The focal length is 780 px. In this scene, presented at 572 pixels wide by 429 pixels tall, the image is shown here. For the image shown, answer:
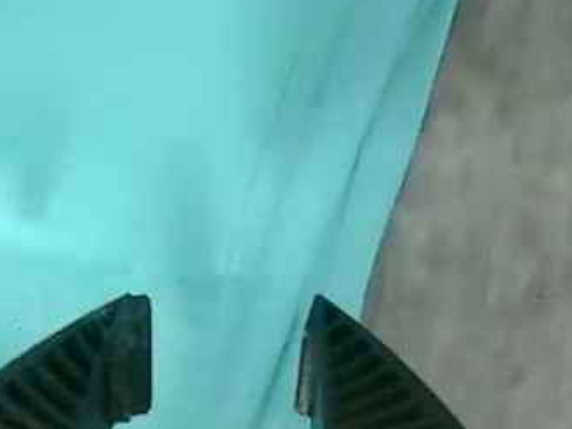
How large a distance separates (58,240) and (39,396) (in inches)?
3.01

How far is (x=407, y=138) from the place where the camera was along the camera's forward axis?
17.1cm

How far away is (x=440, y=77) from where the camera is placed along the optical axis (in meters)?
0.167

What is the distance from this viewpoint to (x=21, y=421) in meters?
0.097

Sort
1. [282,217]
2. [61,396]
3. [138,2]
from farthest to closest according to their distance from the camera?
[282,217] → [138,2] → [61,396]

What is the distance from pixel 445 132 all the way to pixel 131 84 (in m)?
0.068

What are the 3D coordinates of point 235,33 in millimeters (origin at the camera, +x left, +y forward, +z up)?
(10, 160, 37)

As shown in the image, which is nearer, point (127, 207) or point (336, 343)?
point (336, 343)

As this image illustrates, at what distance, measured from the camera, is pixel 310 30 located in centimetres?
16.1

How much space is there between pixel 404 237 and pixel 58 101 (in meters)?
0.083

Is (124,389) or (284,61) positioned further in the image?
(284,61)

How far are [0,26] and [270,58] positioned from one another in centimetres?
5.6

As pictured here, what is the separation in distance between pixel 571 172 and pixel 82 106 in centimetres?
10.7

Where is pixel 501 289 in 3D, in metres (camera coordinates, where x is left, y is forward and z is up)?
(-0.050, 0.190, -0.017)

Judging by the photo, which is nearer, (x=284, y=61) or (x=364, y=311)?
(x=284, y=61)

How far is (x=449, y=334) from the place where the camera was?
19.4cm

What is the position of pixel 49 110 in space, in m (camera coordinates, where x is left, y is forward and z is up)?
(0.050, 0.163, 0.022)

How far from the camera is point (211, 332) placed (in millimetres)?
186

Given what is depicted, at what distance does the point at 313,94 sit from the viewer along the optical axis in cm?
16.6

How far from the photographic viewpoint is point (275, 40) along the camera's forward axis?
16.1 centimetres

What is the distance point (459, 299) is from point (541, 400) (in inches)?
1.46

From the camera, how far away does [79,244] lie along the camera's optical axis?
17.6 cm

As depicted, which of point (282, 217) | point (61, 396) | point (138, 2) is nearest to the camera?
point (61, 396)
